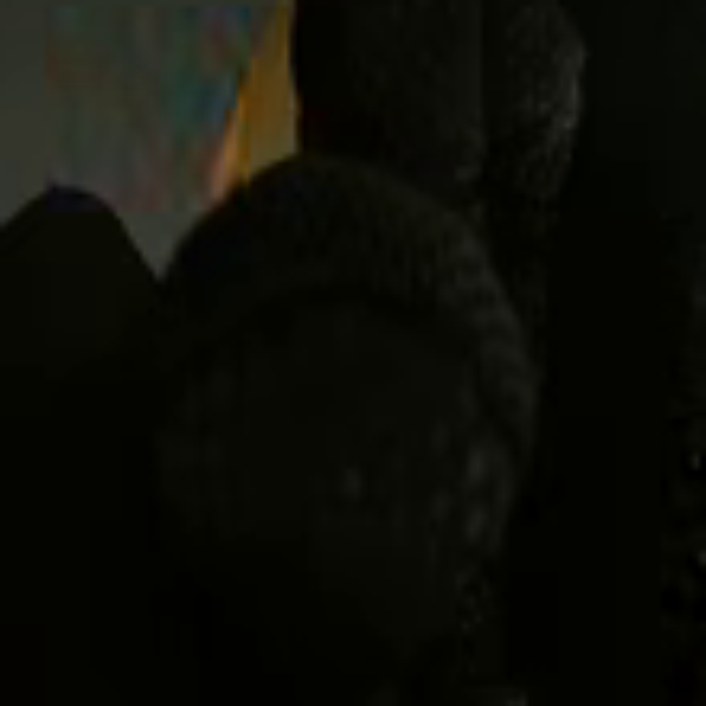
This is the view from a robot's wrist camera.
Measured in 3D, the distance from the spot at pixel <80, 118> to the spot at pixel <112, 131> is 0.017 metres.
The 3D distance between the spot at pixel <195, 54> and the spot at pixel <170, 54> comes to 0.015 metres.
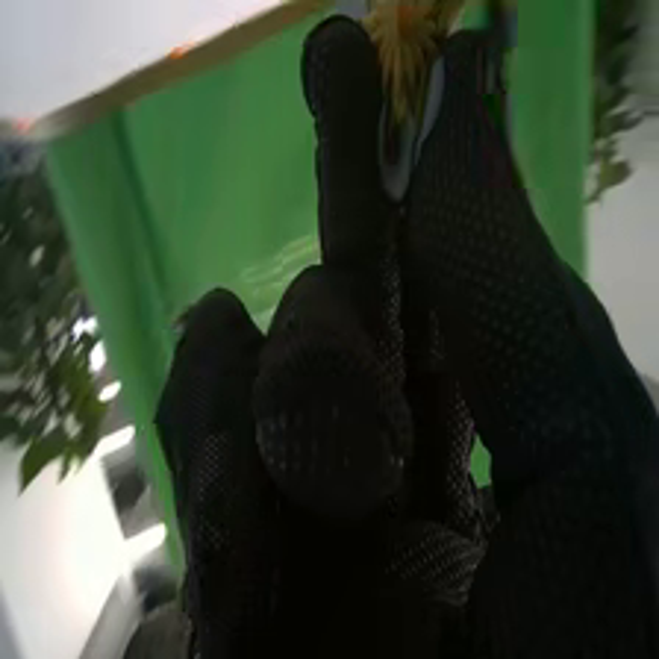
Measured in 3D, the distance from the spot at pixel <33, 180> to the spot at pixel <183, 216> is 1.999 metres.
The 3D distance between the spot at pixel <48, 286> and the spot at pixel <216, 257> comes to 2.045 metres.
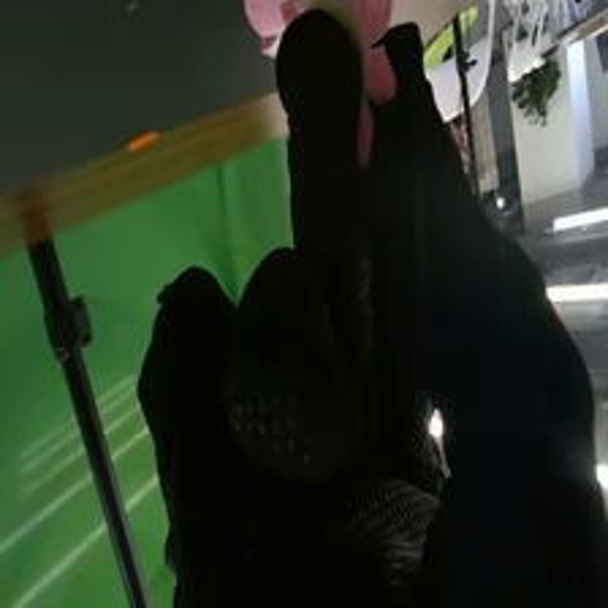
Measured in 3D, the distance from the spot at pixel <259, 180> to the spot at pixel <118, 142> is 1.198 metres.
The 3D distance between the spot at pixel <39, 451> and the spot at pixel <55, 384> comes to 0.123 metres.
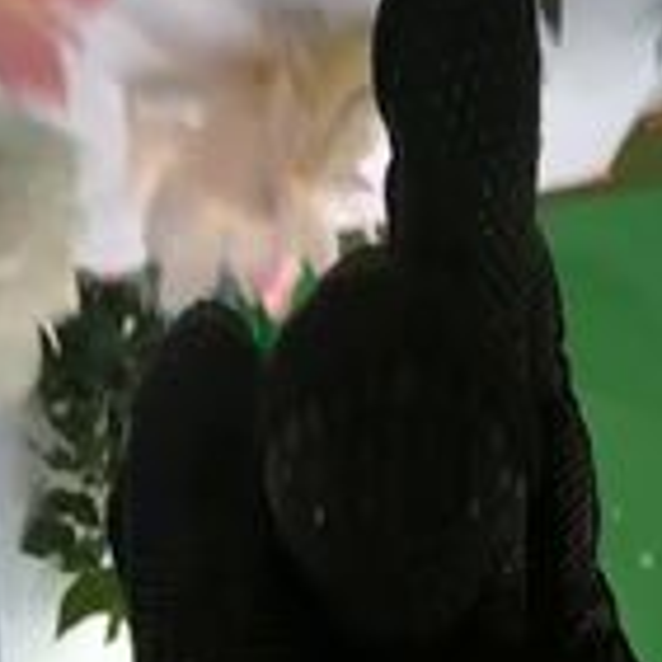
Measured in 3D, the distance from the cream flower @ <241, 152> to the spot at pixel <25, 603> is 3.269 metres.
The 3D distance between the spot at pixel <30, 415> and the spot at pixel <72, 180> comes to 3.207 metres.
